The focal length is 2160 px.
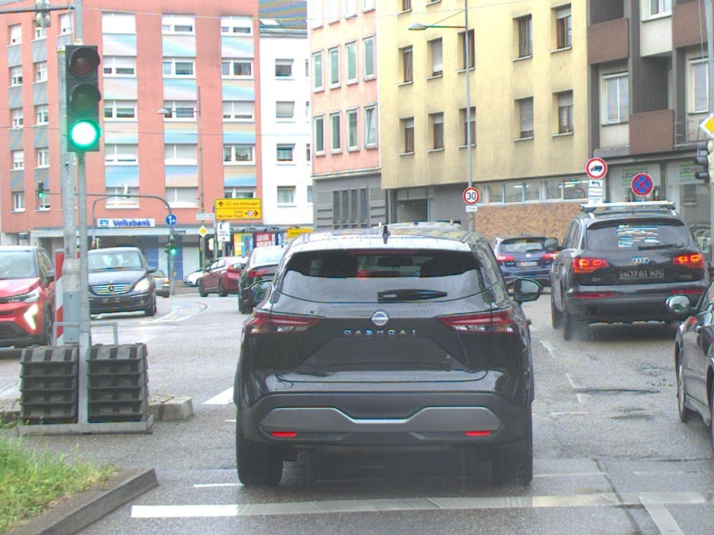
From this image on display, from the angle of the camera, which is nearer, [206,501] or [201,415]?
[206,501]

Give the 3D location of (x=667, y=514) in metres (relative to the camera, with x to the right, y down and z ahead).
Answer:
(1.73, 1.37, 11.98)

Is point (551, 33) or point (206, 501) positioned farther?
point (551, 33)

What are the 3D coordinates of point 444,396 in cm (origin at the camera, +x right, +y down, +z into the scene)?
(50, 73, 1233)

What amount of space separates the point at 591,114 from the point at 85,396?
5324cm

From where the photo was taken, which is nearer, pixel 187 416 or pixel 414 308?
pixel 414 308

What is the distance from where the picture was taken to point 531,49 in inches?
2910

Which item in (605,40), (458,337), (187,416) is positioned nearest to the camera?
(458,337)

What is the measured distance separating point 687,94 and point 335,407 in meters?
53.8

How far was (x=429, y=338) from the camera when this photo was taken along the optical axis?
12.3m

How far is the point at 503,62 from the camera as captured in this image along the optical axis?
7632cm

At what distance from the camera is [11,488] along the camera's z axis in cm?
1147

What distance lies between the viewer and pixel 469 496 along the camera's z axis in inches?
497

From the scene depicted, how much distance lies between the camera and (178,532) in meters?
11.5

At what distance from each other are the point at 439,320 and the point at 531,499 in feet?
3.96

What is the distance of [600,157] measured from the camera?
6867 centimetres

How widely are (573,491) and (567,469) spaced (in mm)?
1260

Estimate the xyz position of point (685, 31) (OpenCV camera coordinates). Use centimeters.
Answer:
(963, -685, 6299)

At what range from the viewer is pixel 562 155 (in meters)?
71.3

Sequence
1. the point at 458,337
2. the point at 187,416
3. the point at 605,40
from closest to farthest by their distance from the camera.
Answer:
the point at 458,337
the point at 187,416
the point at 605,40

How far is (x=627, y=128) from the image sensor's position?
219 ft

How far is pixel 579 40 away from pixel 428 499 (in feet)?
194

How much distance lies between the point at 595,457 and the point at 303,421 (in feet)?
11.1
